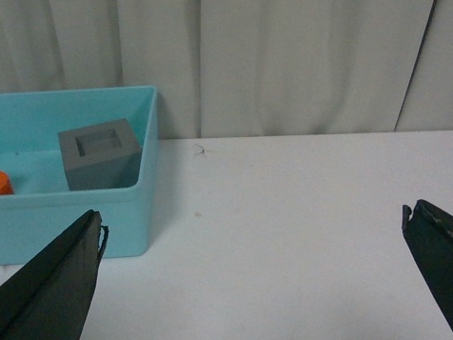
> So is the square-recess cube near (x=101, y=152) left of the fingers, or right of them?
Left
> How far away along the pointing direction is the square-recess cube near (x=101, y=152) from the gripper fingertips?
Roughly 295 millimeters
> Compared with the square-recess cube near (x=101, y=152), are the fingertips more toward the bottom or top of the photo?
Bottom
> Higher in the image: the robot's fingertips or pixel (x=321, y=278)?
The robot's fingertips
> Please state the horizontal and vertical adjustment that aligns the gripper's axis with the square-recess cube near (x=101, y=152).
136 millimeters left, 178 millimeters down
